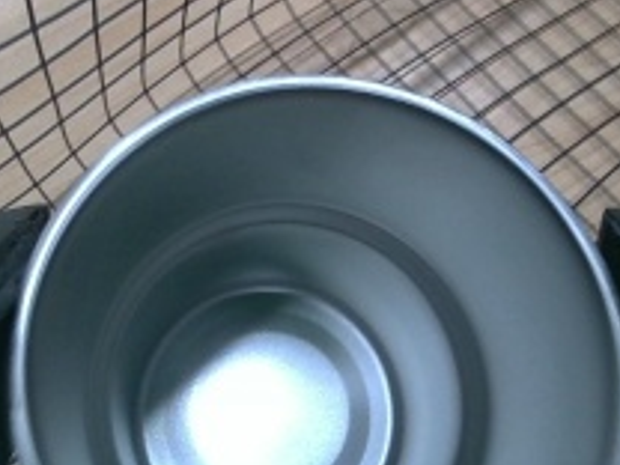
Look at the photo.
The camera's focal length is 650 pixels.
Q1. From where this photo was taken, how far away is the basket @ x=576, y=28?
A1. About 22.5 cm.

Q2. need distance point x=90, y=117 to the basket @ x=576, y=28
A2. About 16.3 cm.

Q3. Depth estimate for point x=90, y=117, please.
A3. About 18.4 cm.

